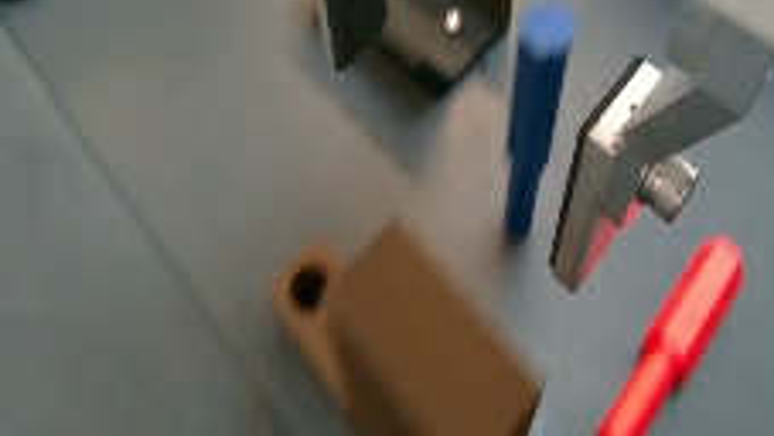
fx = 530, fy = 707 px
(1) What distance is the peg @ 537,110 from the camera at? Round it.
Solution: Estimated at 22 centimeters.
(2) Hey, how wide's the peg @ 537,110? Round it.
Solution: About 2 centimeters across.
